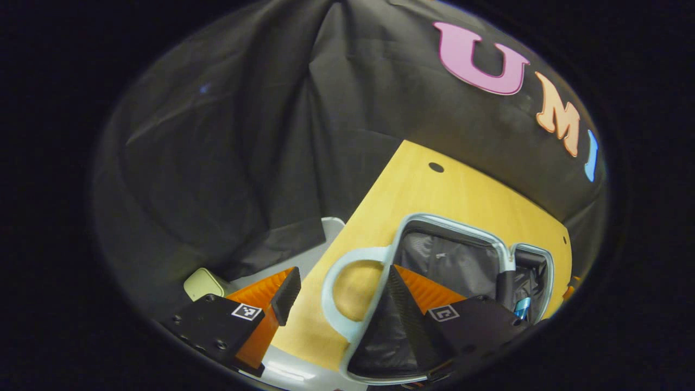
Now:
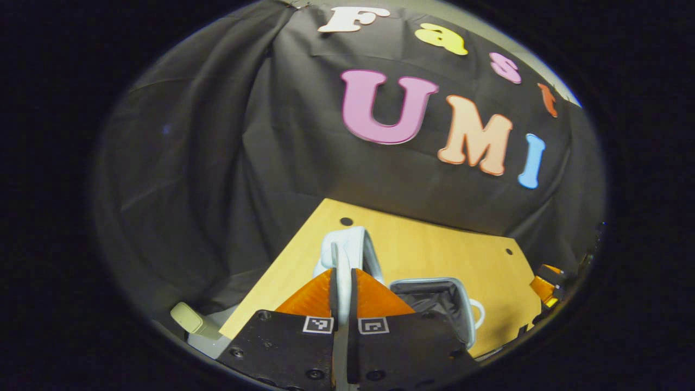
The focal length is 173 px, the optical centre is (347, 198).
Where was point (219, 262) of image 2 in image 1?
[260, 212]
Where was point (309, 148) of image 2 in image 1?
[397, 79]
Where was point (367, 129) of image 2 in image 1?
[468, 73]
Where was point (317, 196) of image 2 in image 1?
[395, 137]
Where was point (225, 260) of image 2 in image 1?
[268, 209]
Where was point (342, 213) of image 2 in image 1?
[428, 158]
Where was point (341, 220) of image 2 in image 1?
[430, 165]
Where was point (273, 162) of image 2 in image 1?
[346, 92]
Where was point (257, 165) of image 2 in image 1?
[324, 94]
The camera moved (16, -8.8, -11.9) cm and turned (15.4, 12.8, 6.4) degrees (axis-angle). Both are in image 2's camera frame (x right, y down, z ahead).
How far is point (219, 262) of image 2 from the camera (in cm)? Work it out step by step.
Match in image 1: (260, 212)
Lens distortion: too large to triangulate
Estimated depth ≈ 60.0 cm
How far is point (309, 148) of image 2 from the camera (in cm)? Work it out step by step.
Match in image 1: (397, 79)
Lens distortion: too large to triangulate
Estimated depth ≈ 65.7 cm
